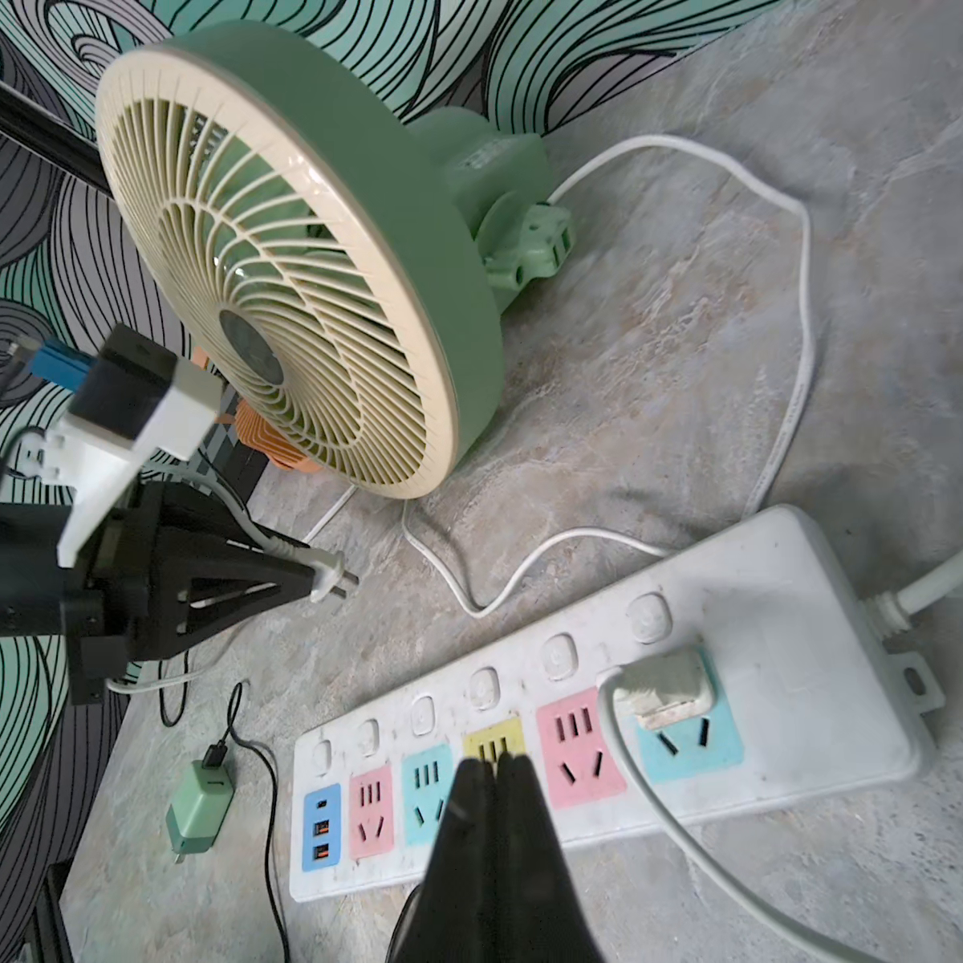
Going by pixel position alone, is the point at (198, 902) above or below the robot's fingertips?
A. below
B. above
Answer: A.
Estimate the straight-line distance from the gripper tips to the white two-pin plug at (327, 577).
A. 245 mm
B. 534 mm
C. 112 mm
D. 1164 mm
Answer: A.
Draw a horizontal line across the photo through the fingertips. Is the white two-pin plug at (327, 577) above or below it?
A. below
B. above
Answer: B.
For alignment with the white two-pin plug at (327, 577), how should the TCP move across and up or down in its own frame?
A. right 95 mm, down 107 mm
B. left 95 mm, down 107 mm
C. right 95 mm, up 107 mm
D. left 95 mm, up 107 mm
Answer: B.
